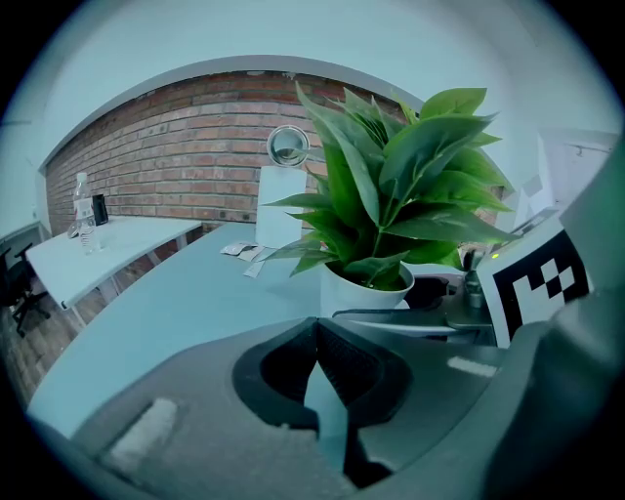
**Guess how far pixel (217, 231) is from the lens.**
roughly 452 mm

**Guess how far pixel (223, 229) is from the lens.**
roughly 477 mm

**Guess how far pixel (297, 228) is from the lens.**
roughly 406 mm

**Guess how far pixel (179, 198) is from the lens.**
roughly 517 mm

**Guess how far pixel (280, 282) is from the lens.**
roughly 257 mm

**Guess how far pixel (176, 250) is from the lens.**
roughly 472 mm

